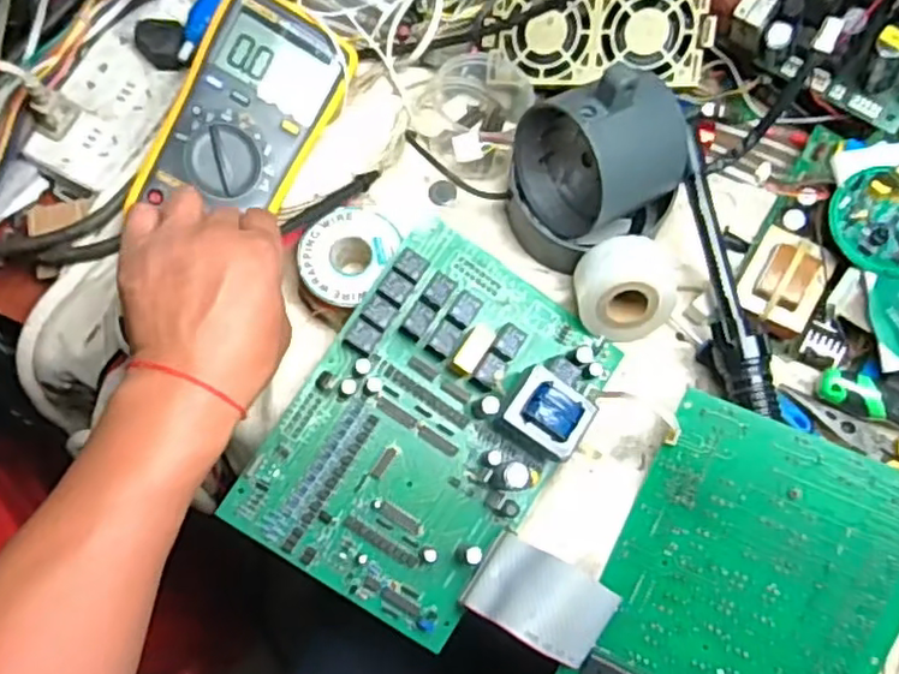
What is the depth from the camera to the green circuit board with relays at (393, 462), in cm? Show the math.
Opposite edges: (524, 279), (322, 585)
Physical size parallel to the image plane ≈ 22.6 cm
Size in pixels = √((524 − 322)² + (585 − 279)²) = 367 px
Focal length ≈ 760 px
Distance from the camera = focal length × physical size / size in pixels = 760 × 22.6 / 367 = 46.8 cm
